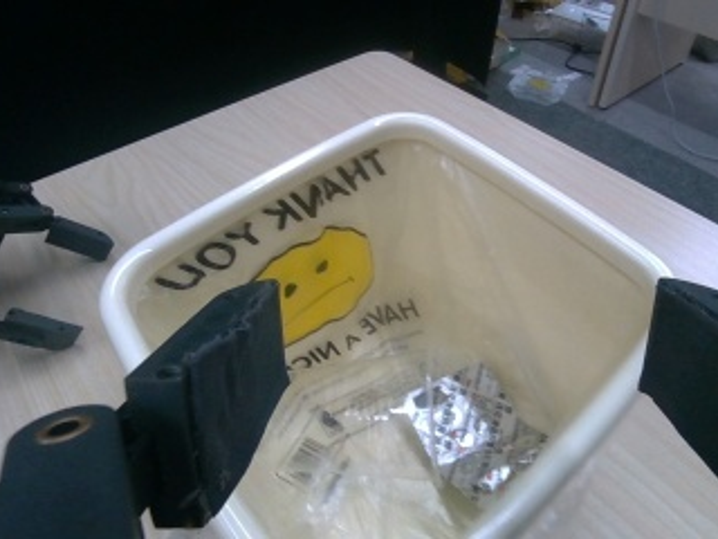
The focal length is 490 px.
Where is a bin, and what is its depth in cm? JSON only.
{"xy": [420, 245], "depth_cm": 27.4}
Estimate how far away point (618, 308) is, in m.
0.19
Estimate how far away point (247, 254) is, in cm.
21.3
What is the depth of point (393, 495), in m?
0.25
